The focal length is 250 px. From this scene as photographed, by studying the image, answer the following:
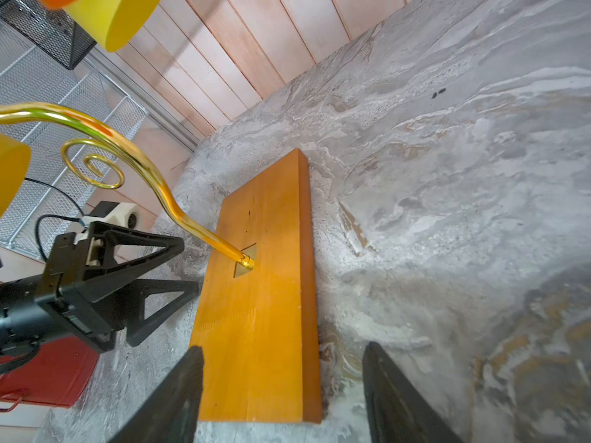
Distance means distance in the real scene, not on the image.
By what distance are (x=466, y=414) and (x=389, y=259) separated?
7.2 cm

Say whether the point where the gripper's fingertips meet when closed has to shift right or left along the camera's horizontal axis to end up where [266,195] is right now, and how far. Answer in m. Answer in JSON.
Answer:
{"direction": "left", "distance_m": 0.024}

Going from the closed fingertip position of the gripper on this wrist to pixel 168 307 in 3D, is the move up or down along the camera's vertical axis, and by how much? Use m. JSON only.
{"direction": "down", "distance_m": 0.032}

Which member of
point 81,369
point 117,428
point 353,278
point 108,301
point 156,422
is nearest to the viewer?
point 156,422

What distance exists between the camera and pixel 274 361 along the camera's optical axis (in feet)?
0.487

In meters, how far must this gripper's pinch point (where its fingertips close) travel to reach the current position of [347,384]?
0.063

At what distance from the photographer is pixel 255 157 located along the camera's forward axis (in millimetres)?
368

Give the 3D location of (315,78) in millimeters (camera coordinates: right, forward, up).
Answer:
(29, 366, 197)

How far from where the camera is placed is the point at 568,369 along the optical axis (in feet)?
0.315

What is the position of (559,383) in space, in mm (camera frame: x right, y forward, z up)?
(94, 96, -54)

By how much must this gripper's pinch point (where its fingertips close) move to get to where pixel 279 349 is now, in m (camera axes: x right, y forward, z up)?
(-0.004, 0.055, -0.023)

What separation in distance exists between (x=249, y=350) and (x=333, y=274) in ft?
0.243

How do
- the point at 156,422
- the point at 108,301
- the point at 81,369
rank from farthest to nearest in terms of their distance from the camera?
the point at 81,369 → the point at 108,301 → the point at 156,422

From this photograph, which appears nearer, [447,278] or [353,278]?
[447,278]

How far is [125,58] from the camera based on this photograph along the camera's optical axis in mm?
535

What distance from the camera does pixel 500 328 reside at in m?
0.112

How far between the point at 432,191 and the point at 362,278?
0.220 feet

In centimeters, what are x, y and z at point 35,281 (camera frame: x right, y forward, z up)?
(-21.3, 18.9, -4.6)

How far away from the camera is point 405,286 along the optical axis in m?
0.143

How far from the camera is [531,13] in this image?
0.181m

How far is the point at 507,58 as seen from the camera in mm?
176

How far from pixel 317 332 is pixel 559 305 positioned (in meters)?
0.111

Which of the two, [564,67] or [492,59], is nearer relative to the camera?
[564,67]

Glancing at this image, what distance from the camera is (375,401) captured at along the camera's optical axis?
88 mm

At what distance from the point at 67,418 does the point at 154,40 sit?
63.3cm

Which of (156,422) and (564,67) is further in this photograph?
(564,67)

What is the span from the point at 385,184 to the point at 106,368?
17.01 inches
